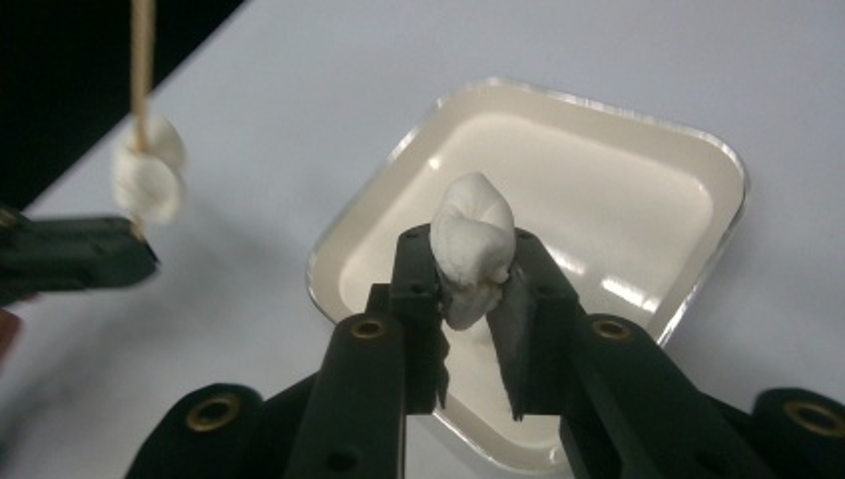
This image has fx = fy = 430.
To place the marshmallow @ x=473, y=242 at the white tray @ x=622, y=184, the robot would have to move it horizontally to the right in the image.
the depth move for the marshmallow to reach the white tray @ x=622, y=184, relative to the camera, is farther
